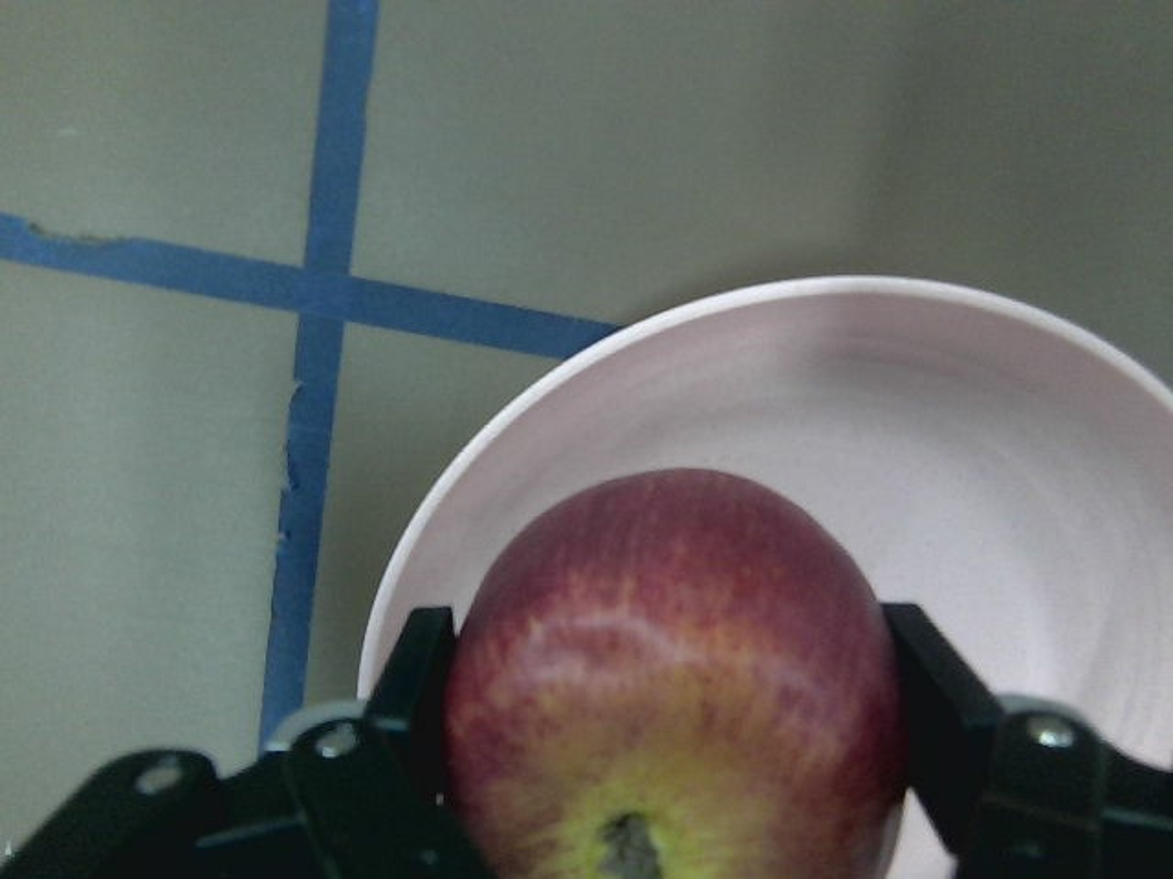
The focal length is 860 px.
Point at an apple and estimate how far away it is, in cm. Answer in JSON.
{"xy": [673, 691], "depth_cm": 12.1}
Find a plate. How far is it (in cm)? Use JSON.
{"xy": [975, 444], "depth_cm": 18.3}
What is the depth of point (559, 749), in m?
0.120
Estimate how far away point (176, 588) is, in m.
0.200
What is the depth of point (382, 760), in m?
0.101
